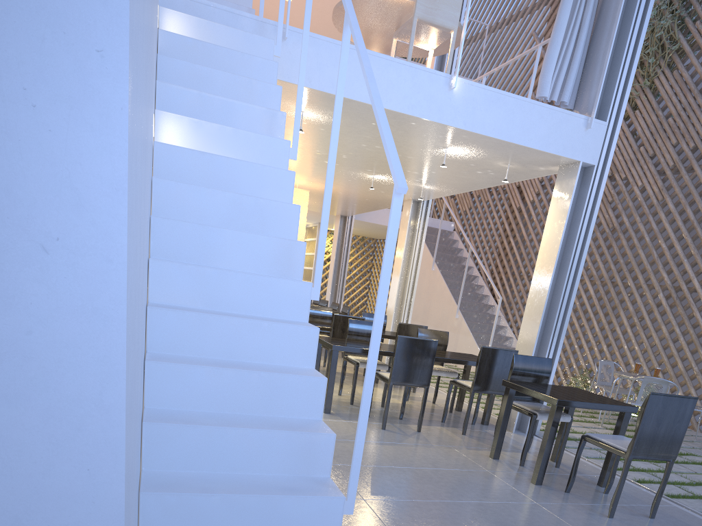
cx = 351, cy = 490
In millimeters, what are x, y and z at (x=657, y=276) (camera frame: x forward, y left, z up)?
(5655, -3069, 2140)

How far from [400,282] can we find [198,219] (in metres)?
3.19

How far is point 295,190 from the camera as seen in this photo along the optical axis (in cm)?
400

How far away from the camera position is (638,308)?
14.0ft

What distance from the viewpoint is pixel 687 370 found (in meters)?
3.94

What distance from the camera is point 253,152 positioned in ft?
5.20

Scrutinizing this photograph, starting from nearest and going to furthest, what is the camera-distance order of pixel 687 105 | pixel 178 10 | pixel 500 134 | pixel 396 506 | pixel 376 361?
pixel 376 361 < pixel 396 506 < pixel 178 10 < pixel 500 134 < pixel 687 105

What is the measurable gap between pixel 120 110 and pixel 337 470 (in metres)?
1.50

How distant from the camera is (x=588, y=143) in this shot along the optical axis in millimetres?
2431

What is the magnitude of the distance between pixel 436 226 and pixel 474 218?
16.3 inches

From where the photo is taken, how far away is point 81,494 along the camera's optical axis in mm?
489

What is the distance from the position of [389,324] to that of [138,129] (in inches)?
158

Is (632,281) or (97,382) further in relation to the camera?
(632,281)

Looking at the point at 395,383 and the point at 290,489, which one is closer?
the point at 290,489

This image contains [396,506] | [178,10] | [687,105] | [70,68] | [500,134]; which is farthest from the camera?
[687,105]

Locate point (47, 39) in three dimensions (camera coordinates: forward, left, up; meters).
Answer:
(0.37, 0.20, 0.30)

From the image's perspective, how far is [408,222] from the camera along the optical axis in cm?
414

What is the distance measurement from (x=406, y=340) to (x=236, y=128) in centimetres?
107

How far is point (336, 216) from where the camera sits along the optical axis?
19.2 feet

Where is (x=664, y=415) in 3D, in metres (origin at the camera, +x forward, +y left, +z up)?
(1.73, -0.96, 0.23)

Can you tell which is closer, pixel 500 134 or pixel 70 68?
pixel 70 68

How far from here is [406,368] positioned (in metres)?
2.44

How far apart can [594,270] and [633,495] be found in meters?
3.18
